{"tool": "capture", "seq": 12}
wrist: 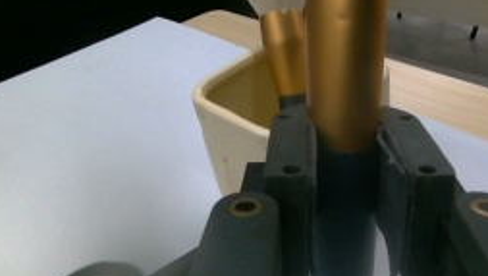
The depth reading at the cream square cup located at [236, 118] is 7.5 inches.
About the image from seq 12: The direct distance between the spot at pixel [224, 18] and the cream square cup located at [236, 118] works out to 19.2 inches.
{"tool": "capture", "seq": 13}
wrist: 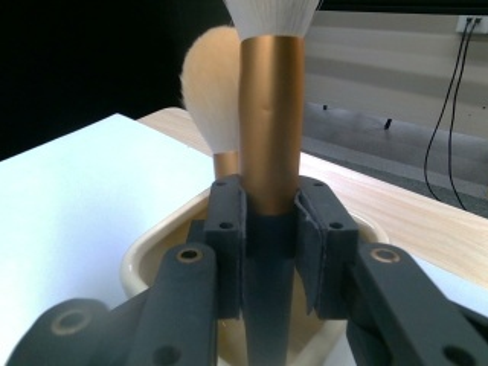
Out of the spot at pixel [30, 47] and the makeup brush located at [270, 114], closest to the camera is the makeup brush located at [270, 114].
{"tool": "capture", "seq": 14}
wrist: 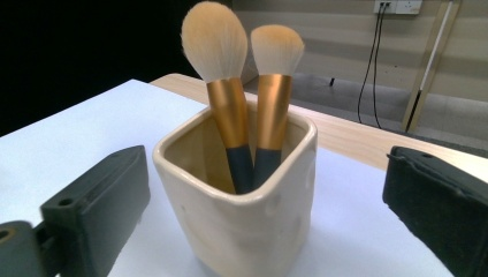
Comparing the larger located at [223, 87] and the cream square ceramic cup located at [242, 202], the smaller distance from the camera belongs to the cream square ceramic cup.
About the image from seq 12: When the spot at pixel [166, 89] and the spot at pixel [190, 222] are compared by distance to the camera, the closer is the spot at pixel [190, 222].
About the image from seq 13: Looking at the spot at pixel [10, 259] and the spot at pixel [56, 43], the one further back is the spot at pixel [56, 43].
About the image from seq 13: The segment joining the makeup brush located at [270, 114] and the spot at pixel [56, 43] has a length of 37.4 inches.
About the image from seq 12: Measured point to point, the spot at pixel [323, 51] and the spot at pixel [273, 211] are 1.2 inches apart.
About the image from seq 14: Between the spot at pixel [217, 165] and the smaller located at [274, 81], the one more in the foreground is the smaller located at [274, 81].
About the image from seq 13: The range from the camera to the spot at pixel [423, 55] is 45.5 inches.
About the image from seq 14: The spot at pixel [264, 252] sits 5.5 inches from the camera.
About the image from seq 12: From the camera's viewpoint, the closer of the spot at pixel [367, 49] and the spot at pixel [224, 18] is the spot at pixel [367, 49].
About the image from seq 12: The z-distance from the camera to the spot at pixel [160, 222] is 12.0 inches.
